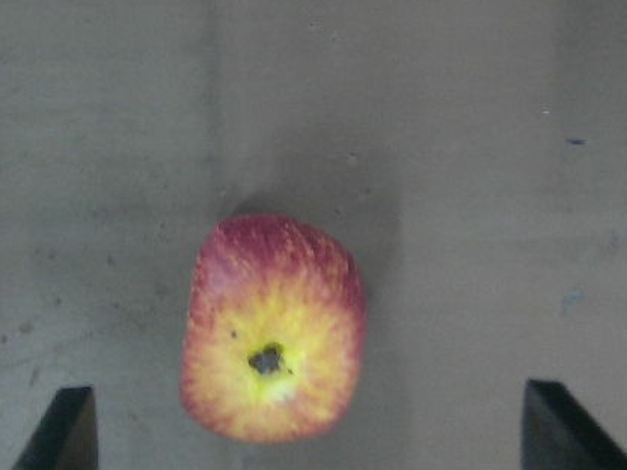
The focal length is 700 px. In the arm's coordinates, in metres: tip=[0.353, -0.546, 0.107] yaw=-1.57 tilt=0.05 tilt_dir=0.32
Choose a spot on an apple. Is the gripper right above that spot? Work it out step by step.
Apple: pixel (275, 318)
Spot straight below the gripper: (298, 343)
Gap right in the picture ≈ -0.007 m
Gap up in the picture ≈ 0.007 m
Picture right, in the arm's axes = (cos(yaw), sin(yaw)) = (cos(-1.57), sin(-1.57)) = (0.001, -1.000)
Picture up, in the arm's axes = (-sin(yaw), cos(yaw)) = (1.000, 0.001)
Move = gap right × picture right + gap up × picture up = -0.007 × (0.001, -1.000) + 0.007 × (1.000, 0.001) = (0.007, 0.007) m
Goal = tip + move = (0.353, -0.546) + (0.007, 0.007) = (0.360, -0.539) m
Length of the move = √(0.007² + 0.007²) = 0.010 m
Lined up (within 0.02 m)? 0.010 < 0.02, so yes
